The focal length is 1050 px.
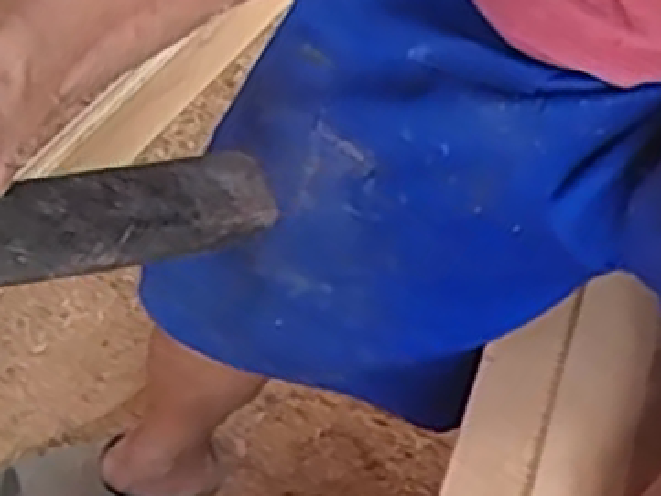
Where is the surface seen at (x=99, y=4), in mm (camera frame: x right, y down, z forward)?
(-84, -88, 381)

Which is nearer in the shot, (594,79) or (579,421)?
(594,79)

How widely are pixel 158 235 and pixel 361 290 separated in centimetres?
18.9

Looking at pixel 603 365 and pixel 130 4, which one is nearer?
pixel 130 4

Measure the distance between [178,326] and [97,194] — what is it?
0.318 m

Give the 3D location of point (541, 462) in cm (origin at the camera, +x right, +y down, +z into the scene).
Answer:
(10.7, 11.1, 56.2)

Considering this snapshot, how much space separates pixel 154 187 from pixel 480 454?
228 mm

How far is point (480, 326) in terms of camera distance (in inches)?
23.28

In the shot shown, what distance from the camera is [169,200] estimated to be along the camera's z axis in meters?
0.468

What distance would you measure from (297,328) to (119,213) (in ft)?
0.829

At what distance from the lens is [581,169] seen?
1.532 feet

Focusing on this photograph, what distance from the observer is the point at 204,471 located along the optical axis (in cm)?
119.5

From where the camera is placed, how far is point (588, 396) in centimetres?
58.4

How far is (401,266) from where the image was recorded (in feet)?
1.930

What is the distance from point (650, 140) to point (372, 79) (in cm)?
16.7

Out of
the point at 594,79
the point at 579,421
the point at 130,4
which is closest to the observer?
the point at 130,4

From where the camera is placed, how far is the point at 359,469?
4.055 ft

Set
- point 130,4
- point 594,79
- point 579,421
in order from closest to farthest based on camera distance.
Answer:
point 130,4, point 594,79, point 579,421

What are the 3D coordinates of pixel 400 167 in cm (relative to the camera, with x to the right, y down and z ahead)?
(3.5, -4.1, 56.5)

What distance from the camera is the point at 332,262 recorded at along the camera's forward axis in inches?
24.94

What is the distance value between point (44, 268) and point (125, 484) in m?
0.766

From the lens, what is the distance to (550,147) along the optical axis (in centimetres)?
47.2

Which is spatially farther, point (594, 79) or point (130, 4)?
point (594, 79)
